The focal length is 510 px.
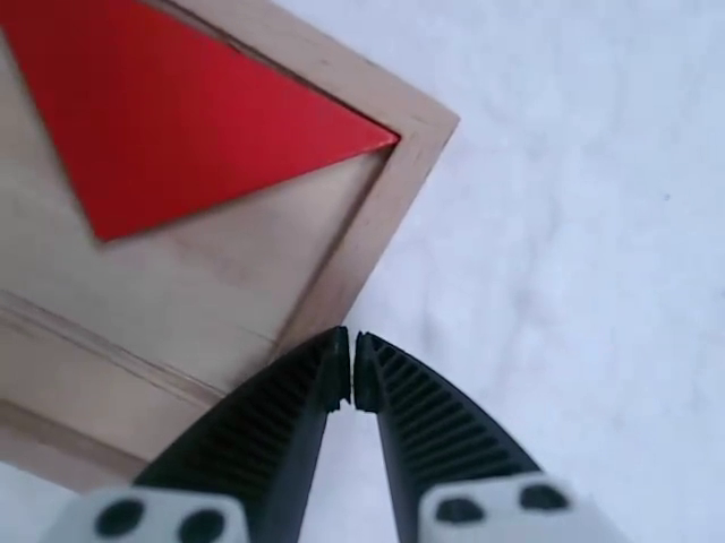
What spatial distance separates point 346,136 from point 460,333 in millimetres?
57

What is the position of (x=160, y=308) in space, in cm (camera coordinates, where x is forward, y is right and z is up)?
(12.5, -5.2, -0.9)

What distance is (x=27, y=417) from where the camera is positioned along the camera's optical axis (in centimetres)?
12.7

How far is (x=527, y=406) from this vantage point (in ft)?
0.448

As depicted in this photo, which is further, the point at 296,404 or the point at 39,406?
the point at 39,406

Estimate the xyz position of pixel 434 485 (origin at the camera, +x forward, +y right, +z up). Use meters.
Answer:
(0.080, 0.009, -0.034)

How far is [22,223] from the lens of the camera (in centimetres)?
11.8

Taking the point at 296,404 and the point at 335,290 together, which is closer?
the point at 296,404

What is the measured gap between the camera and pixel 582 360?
0.442 feet

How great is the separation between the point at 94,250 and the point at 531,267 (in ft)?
0.347

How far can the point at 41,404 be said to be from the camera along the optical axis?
12.7cm

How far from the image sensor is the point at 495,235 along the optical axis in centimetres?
12.6

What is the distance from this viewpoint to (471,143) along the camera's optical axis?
0.121 m

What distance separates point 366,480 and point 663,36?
0.132 metres

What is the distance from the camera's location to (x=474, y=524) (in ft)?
0.232

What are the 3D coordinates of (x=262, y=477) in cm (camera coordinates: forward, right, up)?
(8.2, -1.8, -3.3)

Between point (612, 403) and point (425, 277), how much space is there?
62 millimetres

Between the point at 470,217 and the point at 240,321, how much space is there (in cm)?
6.2

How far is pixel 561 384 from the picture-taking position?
136 mm

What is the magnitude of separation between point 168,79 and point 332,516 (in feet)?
0.385
